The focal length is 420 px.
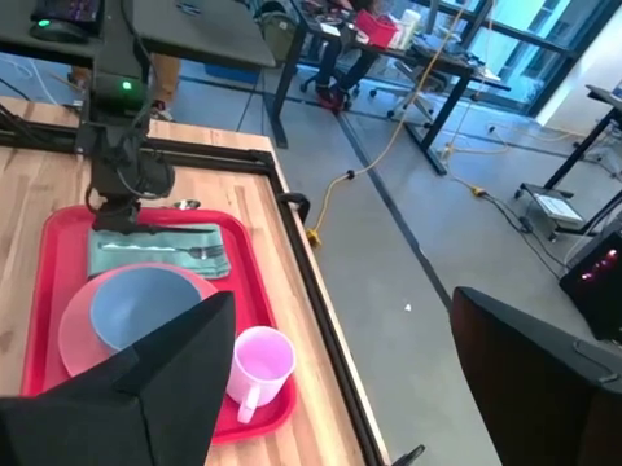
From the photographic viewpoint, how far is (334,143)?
324.6cm

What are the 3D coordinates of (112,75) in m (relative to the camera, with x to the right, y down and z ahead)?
(-0.261, -0.206, 0.544)

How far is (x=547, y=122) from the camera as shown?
5.365 m

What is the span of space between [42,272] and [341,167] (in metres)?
2.505

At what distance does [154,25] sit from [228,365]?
49.24 inches

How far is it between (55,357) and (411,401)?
1506mm

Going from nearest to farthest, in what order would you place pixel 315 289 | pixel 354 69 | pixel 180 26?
pixel 315 289 < pixel 180 26 < pixel 354 69

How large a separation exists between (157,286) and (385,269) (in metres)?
1.808

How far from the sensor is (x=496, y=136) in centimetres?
461.2

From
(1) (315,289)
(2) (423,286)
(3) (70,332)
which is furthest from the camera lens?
(2) (423,286)

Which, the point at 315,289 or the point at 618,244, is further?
the point at 618,244

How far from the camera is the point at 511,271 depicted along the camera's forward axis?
2739mm

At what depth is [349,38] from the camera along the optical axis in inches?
96.68

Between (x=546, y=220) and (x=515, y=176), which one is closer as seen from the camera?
(x=546, y=220)

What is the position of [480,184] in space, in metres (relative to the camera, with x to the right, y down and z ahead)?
(1.420, -0.408, 3.567)

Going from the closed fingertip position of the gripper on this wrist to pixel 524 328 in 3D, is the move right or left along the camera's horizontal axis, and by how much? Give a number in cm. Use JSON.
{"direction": "right", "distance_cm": 3.2}

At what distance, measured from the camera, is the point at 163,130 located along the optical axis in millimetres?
1028

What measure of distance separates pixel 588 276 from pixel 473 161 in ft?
5.216

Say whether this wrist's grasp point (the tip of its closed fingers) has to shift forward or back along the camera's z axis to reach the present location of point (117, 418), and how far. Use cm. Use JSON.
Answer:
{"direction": "back", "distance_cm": 5.9}

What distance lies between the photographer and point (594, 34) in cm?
475.2

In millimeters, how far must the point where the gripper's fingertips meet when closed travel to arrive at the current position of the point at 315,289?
694

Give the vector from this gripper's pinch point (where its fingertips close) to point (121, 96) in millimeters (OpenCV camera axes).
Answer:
(-262, -201, 446)

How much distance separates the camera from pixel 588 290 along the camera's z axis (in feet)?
8.602

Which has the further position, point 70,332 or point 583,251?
point 583,251

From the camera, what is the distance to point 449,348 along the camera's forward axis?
203.5cm

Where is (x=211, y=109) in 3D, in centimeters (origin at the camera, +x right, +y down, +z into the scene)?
(-71.4, -89.0, 301.7)

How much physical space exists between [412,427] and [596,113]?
5.321 metres
